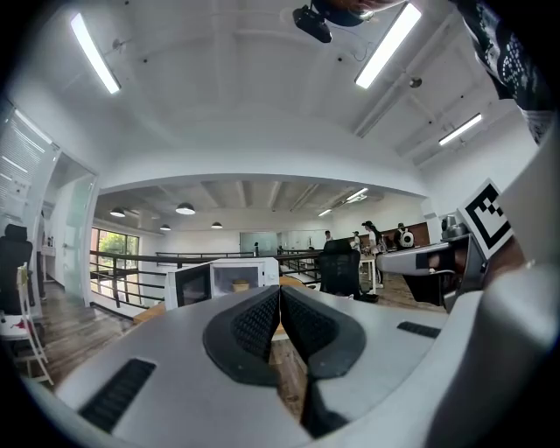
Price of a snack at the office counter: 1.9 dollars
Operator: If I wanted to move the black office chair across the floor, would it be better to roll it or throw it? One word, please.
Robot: Roll
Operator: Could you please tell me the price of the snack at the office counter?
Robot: The snack costs 1.9 dollars.
Operator: Which lies at a shorter distance from the camera: the surface at (181,158) or the surface at (365,135)?
Robot: the surface at (181,158)
Operator: Need depth of the microwave located at (232,280) from the camera.
Robot: The depth is 0.92 m.
Operator: Estimate the distance that separates the microwave located at (232,280) and the surface at (365,135).
Robot: approx 3.57 m
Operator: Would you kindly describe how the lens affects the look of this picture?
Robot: Wide fisheye distortion, dark corners
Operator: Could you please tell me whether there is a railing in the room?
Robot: Yes, there is.
